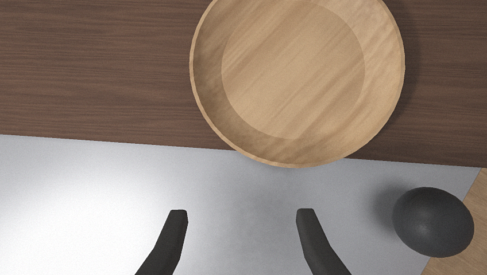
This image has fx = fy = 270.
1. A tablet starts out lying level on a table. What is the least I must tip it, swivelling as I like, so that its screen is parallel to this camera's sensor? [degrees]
6
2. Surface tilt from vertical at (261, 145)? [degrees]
55
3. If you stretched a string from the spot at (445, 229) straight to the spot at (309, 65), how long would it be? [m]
0.132
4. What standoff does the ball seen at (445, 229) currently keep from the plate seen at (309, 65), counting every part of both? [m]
0.041
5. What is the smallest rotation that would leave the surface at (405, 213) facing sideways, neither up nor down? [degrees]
21
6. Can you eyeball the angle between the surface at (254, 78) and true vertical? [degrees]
90
